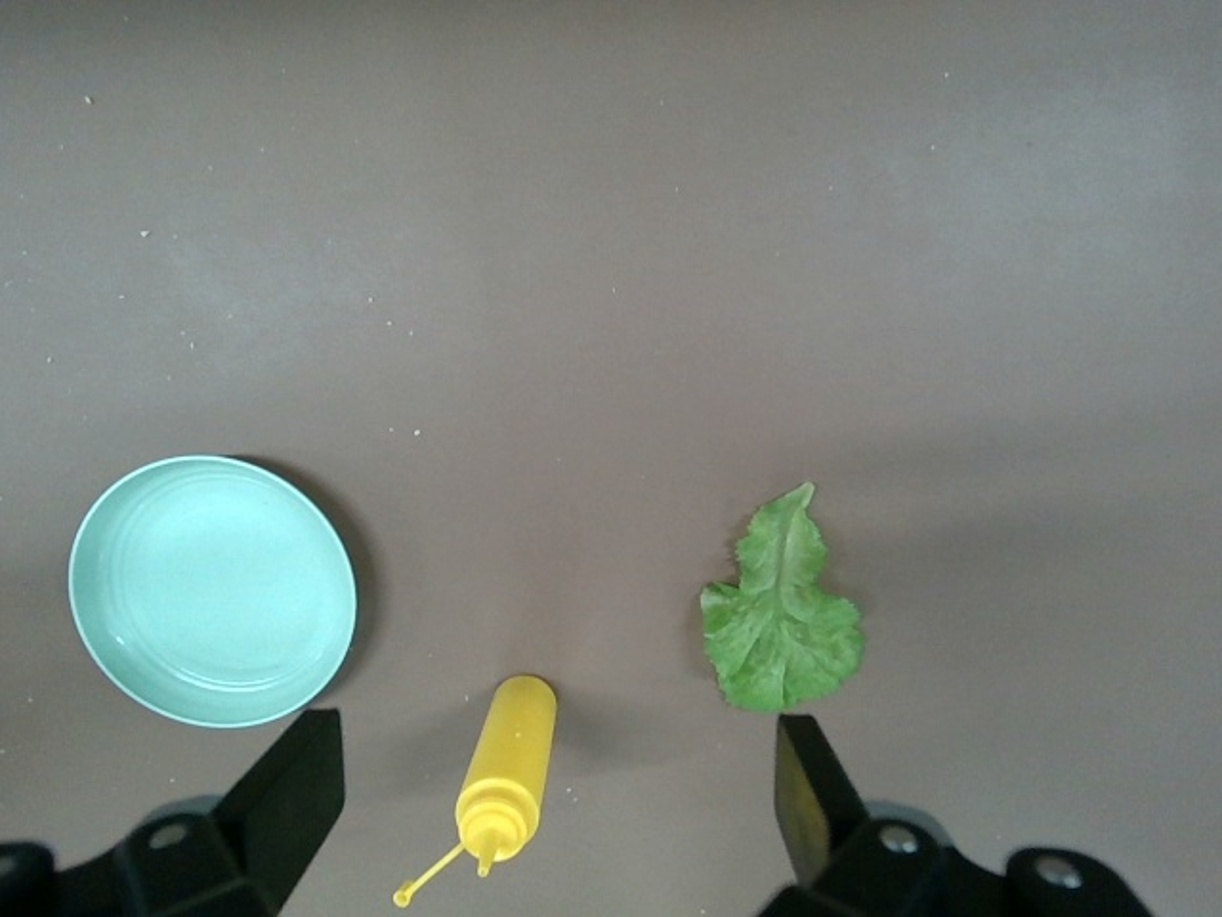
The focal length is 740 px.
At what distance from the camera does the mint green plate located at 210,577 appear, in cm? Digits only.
52.9
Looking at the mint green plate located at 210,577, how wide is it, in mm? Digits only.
197
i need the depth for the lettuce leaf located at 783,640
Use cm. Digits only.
53.5
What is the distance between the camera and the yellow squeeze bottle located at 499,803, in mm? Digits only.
408
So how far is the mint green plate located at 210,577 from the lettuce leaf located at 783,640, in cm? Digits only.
41.6
